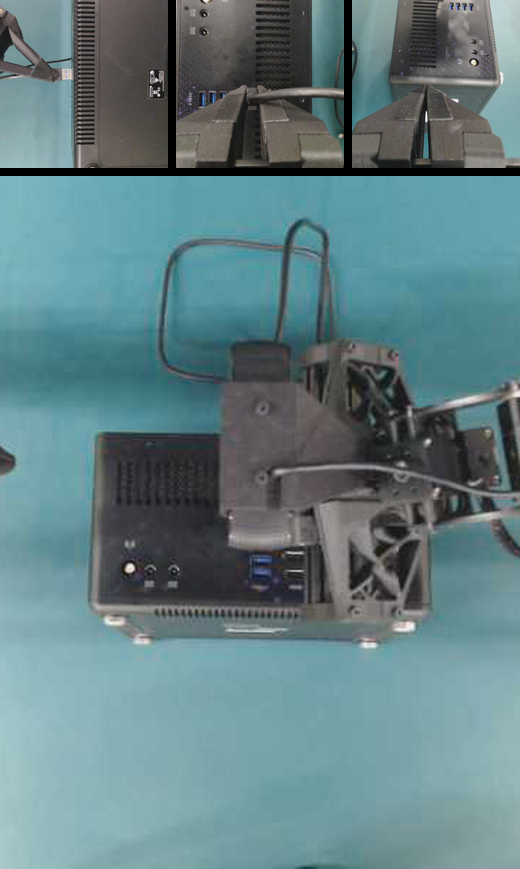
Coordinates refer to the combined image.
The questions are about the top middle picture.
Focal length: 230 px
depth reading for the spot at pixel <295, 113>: 97 mm
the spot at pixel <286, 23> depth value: 177 mm
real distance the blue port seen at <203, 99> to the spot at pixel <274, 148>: 107 mm
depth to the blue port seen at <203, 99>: 169 mm
